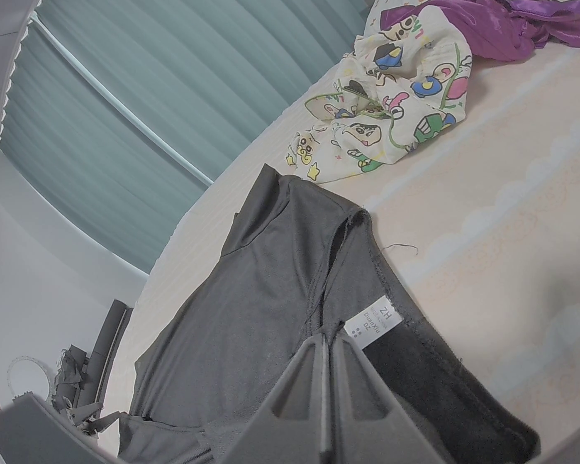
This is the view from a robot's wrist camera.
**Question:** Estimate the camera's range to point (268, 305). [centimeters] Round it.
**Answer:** Approx. 20 cm

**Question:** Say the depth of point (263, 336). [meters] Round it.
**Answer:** Approx. 0.18 m

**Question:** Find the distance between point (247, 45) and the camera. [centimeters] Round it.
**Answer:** Approx. 110 cm

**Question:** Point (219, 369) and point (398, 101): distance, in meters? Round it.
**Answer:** Approx. 0.31 m

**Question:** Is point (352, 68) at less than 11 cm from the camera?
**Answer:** No

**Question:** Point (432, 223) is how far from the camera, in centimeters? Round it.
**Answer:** Approx. 12 cm

